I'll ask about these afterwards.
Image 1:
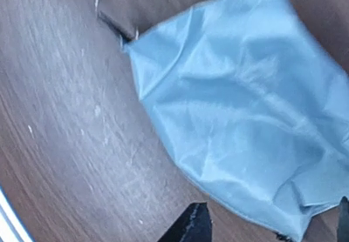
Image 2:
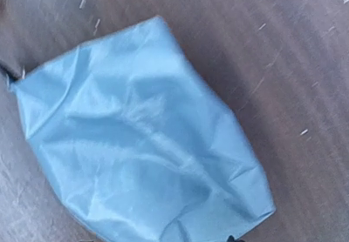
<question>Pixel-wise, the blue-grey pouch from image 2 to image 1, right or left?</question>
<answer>right</answer>
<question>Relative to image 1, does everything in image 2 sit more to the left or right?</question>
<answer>left</answer>
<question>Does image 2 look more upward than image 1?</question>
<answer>yes</answer>
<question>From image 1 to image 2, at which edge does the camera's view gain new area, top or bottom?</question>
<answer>top</answer>
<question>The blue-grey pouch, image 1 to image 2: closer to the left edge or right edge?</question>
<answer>left edge</answer>
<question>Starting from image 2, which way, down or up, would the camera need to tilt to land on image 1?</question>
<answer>down</answer>
